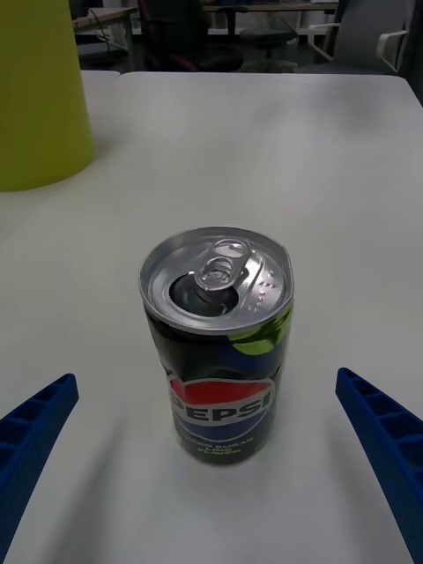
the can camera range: 11 cm
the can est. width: 5 cm
